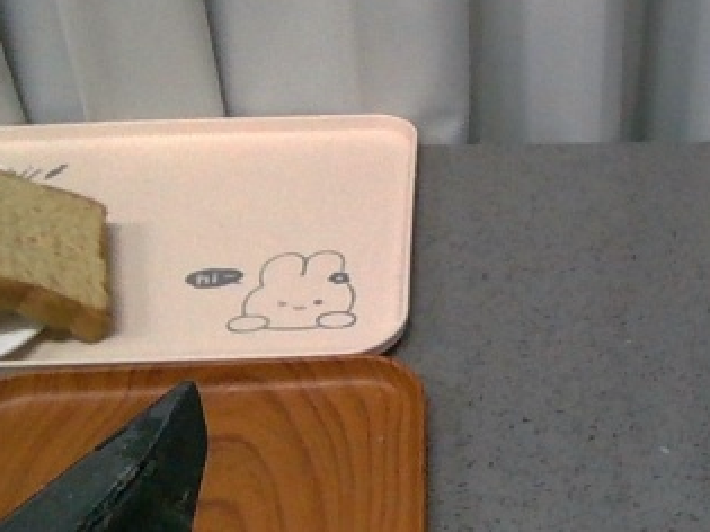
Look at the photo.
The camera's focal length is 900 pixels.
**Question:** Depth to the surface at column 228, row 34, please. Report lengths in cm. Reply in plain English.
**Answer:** Around 63.4 cm.

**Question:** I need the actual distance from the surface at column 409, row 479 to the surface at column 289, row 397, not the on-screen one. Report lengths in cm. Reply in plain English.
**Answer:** About 7.9 cm apart.

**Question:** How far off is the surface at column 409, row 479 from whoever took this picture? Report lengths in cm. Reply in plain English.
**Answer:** 39.4 cm.

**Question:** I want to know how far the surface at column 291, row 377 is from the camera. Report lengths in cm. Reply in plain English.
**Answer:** Approximately 45.3 cm.

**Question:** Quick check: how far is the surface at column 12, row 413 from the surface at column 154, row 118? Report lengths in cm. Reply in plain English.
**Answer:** My estimate is 27.2 cm.

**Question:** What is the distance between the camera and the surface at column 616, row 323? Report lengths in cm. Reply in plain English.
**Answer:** I'd estimate 46.8 cm.

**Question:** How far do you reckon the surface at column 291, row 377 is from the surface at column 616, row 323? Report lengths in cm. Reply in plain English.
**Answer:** That's roughly 17.1 cm.

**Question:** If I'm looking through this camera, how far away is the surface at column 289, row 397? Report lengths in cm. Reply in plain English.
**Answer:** 44.5 cm.

